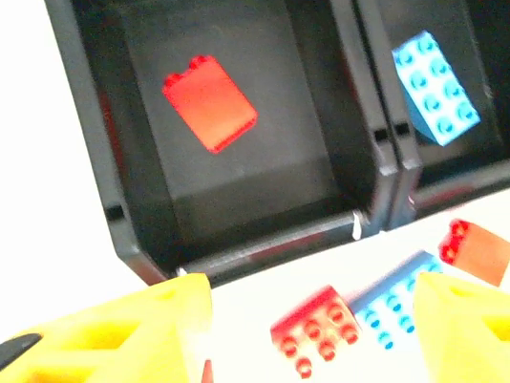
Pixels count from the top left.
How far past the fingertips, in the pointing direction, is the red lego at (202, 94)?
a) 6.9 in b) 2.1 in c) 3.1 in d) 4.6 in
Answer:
d) 4.6 in
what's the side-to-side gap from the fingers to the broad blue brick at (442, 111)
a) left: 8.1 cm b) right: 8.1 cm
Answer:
b) right: 8.1 cm
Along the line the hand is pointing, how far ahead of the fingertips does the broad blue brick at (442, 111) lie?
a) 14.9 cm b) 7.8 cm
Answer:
a) 14.9 cm
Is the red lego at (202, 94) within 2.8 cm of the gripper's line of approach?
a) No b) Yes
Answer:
a) No
